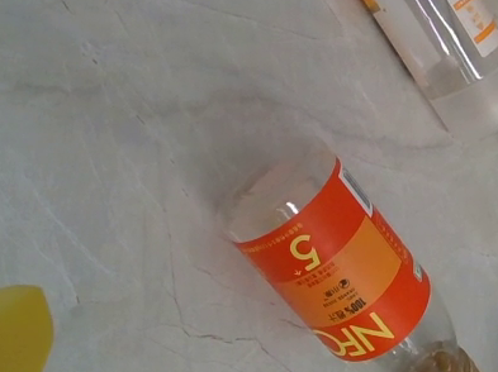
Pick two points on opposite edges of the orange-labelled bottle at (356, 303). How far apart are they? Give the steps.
Actual size ~ 5.4 cm
Edge pixels: (316, 335), (415, 258)
Size in the image = sqrt((415 - 316)**2 + (335 - 258)**2) = 125 px
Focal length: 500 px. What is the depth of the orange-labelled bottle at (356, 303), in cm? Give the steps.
Depth = focal length * actual size / size in the image = 500 * 5.4 / 125 = 21.6 cm
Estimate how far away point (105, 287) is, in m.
0.202
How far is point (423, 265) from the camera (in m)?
0.296
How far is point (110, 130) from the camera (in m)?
0.218
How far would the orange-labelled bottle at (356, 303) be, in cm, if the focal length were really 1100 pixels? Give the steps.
Depth = focal length * actual size / size in the image = 1100 * 5.4 / 125 = 47.5 cm
